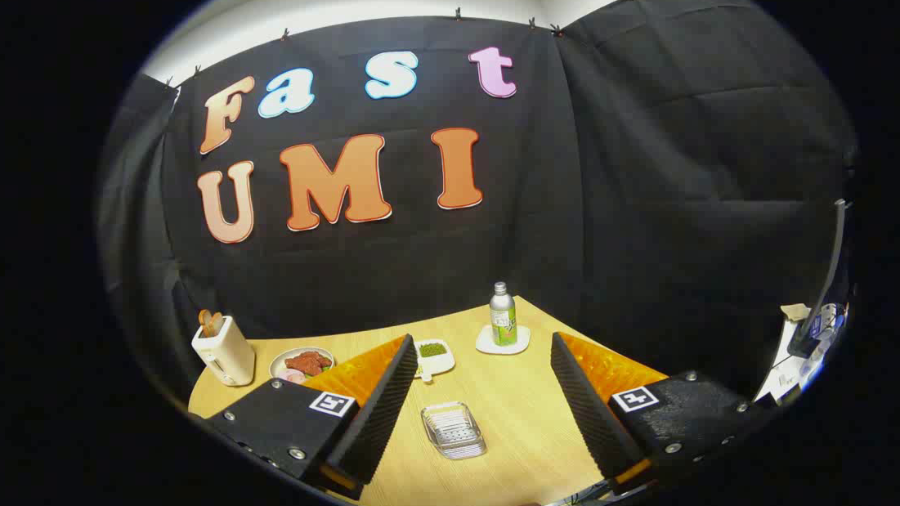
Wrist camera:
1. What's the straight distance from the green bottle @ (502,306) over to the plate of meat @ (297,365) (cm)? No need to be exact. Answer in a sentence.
It's about 58 centimeters.
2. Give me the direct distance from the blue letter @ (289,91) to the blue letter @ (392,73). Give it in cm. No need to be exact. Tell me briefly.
About 39 centimeters.
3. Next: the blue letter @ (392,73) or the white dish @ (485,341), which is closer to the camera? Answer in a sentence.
The white dish is closer to the camera.
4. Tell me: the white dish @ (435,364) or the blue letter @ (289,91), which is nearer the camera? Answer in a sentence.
Pretty sure it's the white dish.
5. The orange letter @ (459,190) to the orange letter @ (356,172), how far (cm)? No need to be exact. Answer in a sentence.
They're about 36 centimeters apart.
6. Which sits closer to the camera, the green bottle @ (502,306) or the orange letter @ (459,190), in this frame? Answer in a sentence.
The green bottle is closer.
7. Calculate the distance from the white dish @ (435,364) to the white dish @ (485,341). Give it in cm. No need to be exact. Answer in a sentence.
I get 15 centimeters.
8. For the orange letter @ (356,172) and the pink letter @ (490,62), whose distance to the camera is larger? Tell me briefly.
Probably the pink letter.
